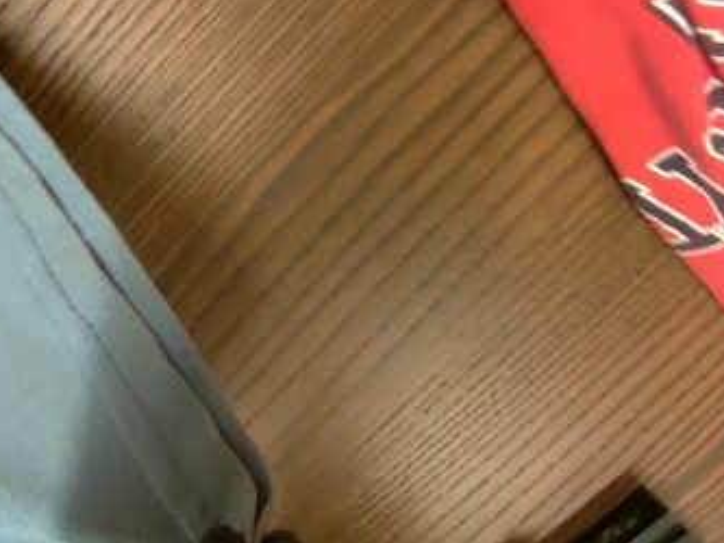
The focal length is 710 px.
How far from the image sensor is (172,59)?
0.23m

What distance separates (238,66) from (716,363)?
0.710 feet

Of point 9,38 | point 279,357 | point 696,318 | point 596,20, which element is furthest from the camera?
point 696,318

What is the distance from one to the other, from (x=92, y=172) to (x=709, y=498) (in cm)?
28.1

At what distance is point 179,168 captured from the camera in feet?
0.80

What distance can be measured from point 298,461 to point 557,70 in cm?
17.0

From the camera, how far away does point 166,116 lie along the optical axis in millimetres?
238

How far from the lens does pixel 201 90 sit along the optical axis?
23.9 centimetres

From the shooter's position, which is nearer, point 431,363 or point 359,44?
point 359,44

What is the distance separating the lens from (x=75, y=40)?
0.23 m

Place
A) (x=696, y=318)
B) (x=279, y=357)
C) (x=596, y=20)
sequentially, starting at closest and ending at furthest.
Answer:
(x=596, y=20) → (x=279, y=357) → (x=696, y=318)

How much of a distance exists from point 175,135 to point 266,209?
4.1cm

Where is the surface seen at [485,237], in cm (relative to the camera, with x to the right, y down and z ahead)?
(4.4, -1.2, 27.0)

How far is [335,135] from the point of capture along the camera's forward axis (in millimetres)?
251

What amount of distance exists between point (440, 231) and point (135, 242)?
4.36 inches

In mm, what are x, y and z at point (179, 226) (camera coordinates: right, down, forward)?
(-66, -16, 248)

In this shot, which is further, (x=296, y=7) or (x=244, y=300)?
(x=244, y=300)

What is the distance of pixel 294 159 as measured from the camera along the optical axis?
0.821ft

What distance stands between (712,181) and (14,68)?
24.0 centimetres

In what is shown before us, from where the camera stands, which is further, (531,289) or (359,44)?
(531,289)

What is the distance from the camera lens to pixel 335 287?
26.4 centimetres

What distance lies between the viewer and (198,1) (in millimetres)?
232

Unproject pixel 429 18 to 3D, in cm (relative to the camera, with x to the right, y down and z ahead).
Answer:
(2.1, -8.5, 24.8)
